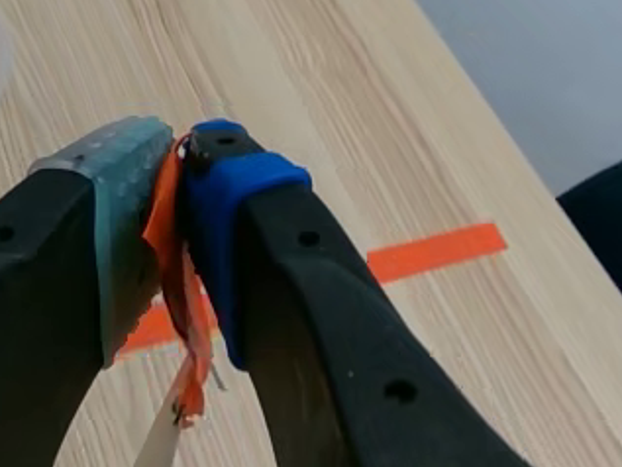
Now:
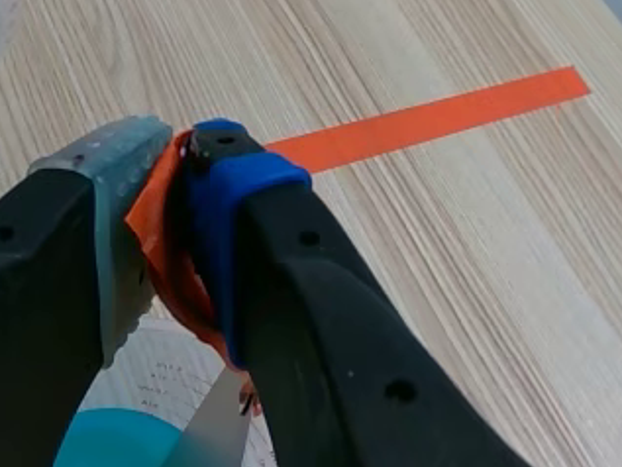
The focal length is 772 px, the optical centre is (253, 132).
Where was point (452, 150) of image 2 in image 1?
hidden
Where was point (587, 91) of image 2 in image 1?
[504, 246]
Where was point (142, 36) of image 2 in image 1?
hidden
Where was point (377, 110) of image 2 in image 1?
hidden
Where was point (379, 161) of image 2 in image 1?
hidden
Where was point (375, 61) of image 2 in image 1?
hidden
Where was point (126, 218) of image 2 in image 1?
on the gripper
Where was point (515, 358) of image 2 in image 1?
out of view
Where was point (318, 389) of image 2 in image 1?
on the gripper
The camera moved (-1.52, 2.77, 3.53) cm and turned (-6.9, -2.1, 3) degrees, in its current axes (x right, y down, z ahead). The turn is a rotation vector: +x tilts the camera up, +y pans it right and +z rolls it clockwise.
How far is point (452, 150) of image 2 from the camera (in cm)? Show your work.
Same point in image 1: hidden, so can't triangulate
Depth by eye ≈ 37.7 cm
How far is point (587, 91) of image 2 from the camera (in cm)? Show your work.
Same point in image 1: (504, 246)
Lens distortion: small
Without the rotation = (504, 246) rotated by (6.9, 2.1, -3) degrees = (536, 139)
Disparity in x = 536 - 587 = -51 px
Pixels from centre = 536 - 253 = 283 px
Depth = (focal length * move right - pixels from centre * move ahead) / disparity = (772 * (-1.52) - 283 * 3.53) / (-51) = (-1173.44 - 998.99) / (-51) = -2172.43 / (-51) = 42.6 cm
